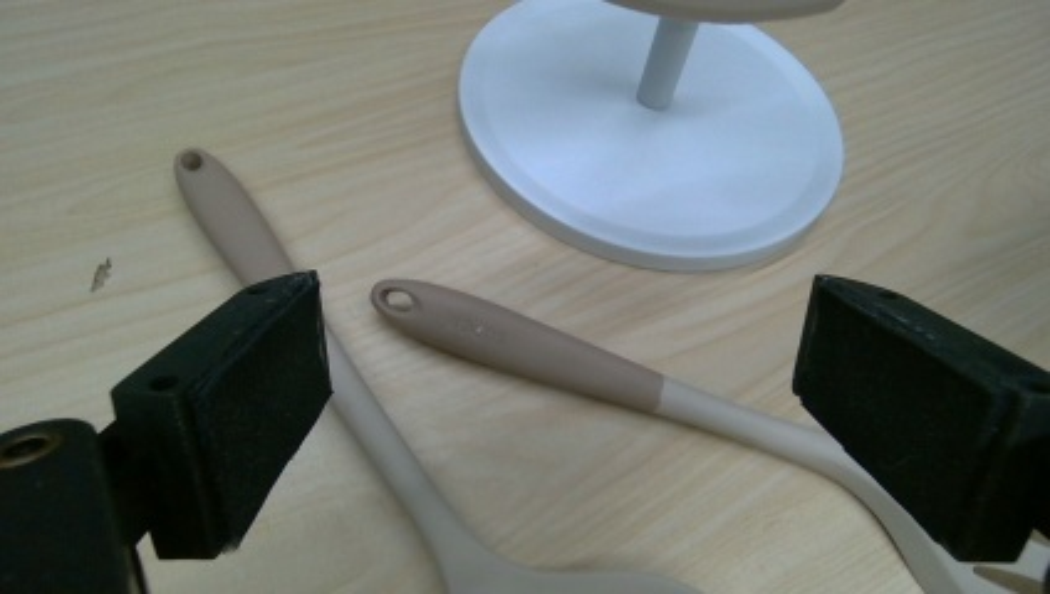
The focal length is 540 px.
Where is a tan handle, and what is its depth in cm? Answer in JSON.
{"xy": [446, 318], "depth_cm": 20.4}
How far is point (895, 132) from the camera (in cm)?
32.1
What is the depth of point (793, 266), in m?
0.259
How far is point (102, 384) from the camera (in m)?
0.195
